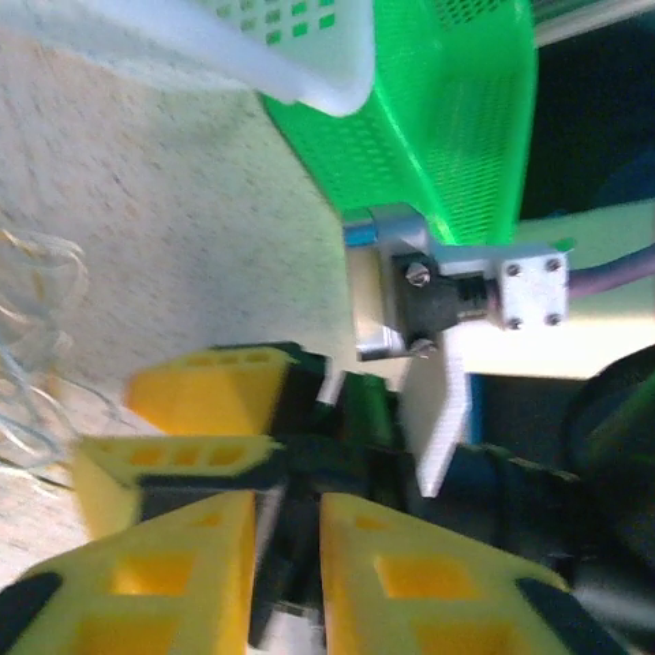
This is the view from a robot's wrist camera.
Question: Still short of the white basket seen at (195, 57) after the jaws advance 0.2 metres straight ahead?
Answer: No

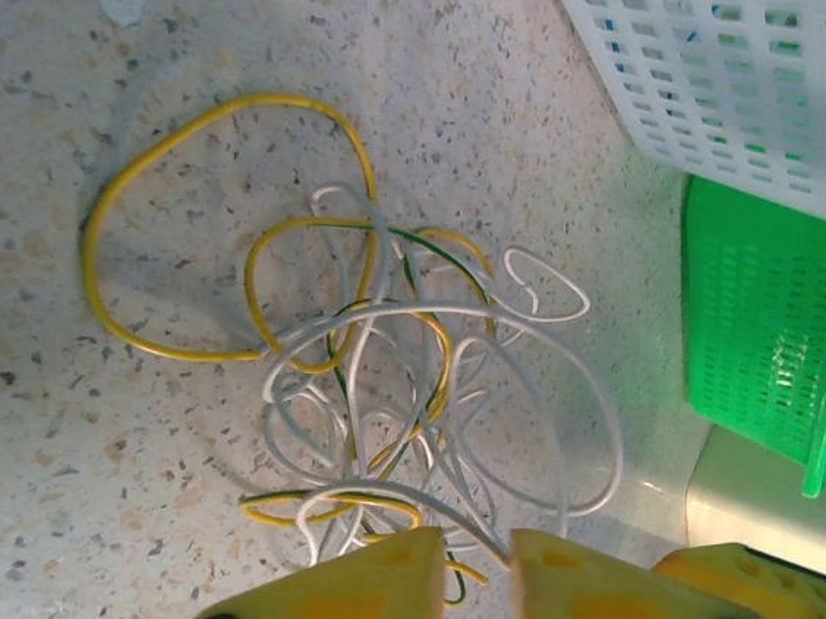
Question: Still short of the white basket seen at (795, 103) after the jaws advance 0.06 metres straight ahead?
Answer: Yes

